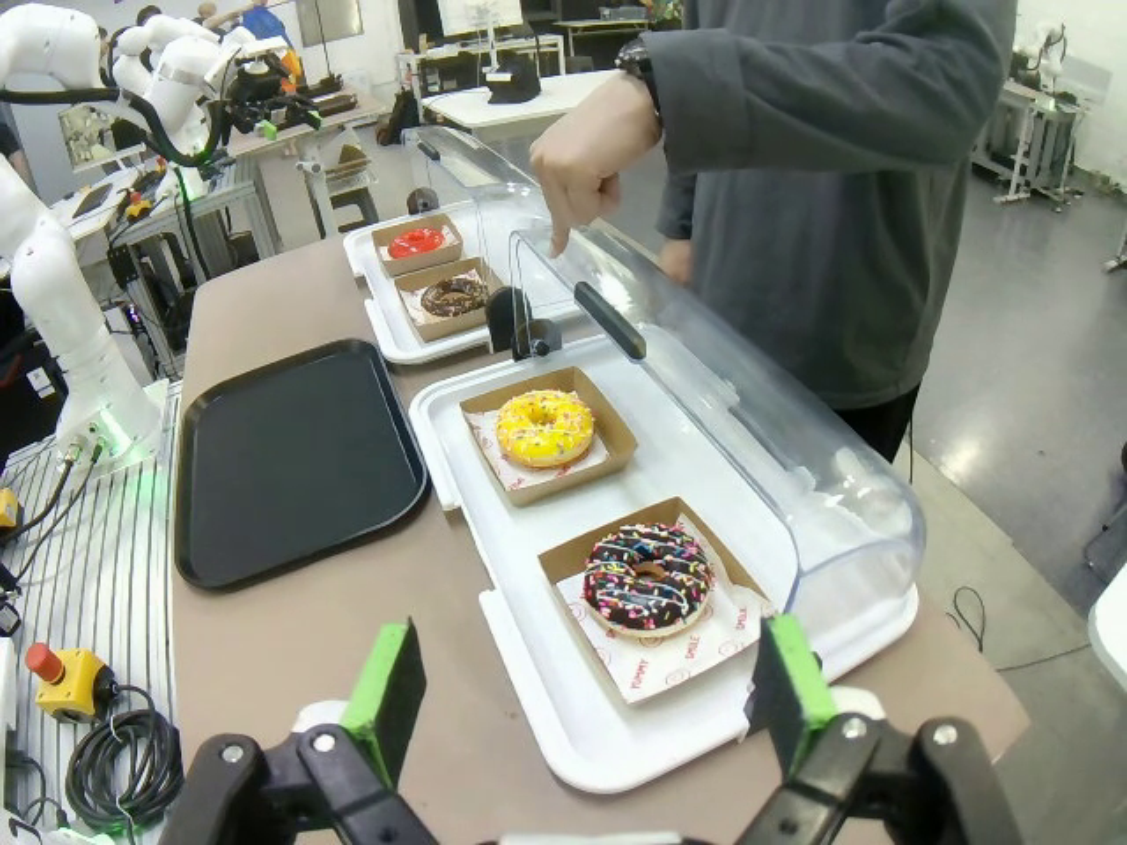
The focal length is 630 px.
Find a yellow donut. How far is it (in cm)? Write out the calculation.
Location: (546, 426)
Edges: (497, 429), (592, 429)
Apparent size = 592 - 497 = 95 px
True size ≈ 8.8 cm
Distance = focal length * true size / apparent size = 630 * 8.8 / 95 = 58.4 cm
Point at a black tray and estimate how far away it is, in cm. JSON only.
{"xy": [300, 449], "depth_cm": 64.2}
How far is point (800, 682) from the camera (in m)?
0.105
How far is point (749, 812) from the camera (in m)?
0.344
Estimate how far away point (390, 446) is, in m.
0.636
